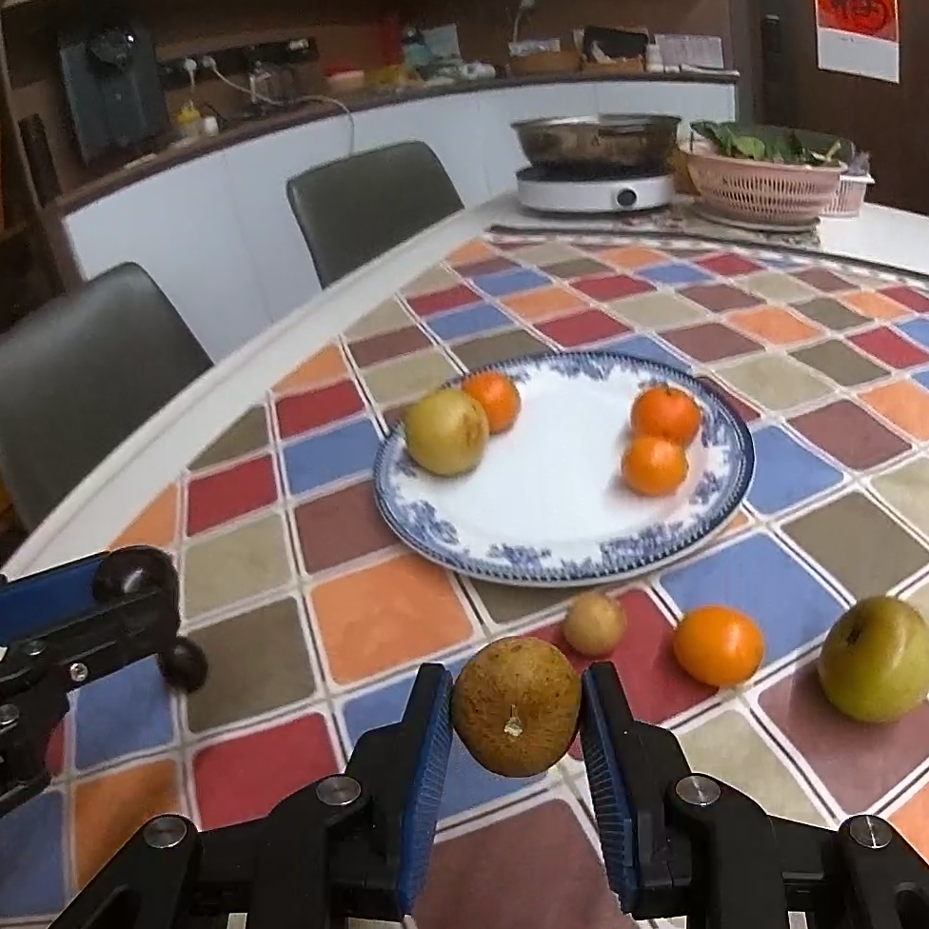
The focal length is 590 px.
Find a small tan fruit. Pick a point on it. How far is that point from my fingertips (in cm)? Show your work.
Where the fingertips would meet: pixel (520, 684), depth ≈ 12.9 cm
Small tan fruit: pixel (595, 624), depth ≈ 23.0 cm
Ahead = object depth − fingertip depth = 23.0 − 12.9 = 10.1 cm
Right of the fingertips ≈ 3.1 cm
Down from the fingertips ≈ 0.4 cm
Straight-line distance = √(ahead² + right² + down²) = √(10.1² + 3.1² + 0.4²) = 10.6 cm
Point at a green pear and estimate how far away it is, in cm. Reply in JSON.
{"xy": [879, 658], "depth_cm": 17.8}
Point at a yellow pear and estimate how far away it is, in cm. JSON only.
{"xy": [447, 432], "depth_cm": 31.5}
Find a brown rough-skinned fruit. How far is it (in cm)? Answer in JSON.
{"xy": [517, 705], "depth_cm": 10.8}
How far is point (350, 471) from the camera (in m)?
0.364
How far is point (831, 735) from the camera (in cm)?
19.8
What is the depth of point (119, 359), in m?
0.717
